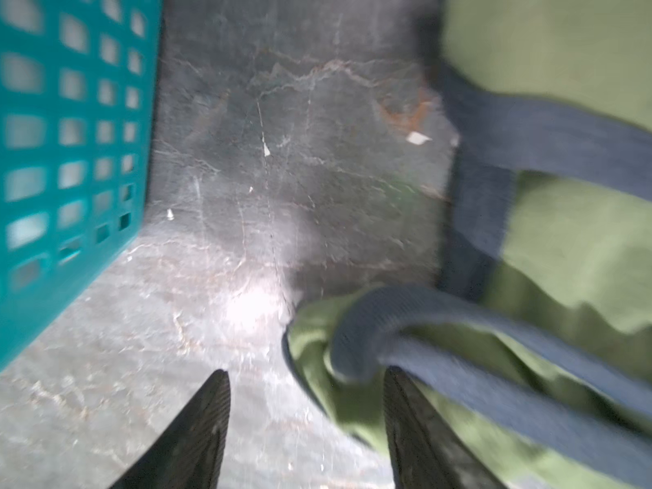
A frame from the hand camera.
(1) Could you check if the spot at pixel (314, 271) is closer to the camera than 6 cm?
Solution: no
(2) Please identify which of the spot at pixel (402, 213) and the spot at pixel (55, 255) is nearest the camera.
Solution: the spot at pixel (55, 255)
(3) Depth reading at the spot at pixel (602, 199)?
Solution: ~9.3 cm
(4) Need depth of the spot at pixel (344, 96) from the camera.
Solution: ~10.3 cm
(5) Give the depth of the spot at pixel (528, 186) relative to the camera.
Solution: ~10.0 cm
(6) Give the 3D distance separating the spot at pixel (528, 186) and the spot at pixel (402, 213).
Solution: ~4.2 cm
